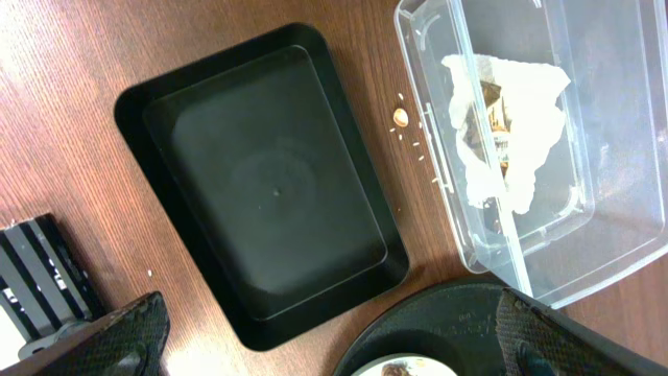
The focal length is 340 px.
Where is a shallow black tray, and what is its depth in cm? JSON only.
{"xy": [237, 125], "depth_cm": 32.8}
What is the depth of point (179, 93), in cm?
31.3
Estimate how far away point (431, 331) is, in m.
0.417
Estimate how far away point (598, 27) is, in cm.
33.9
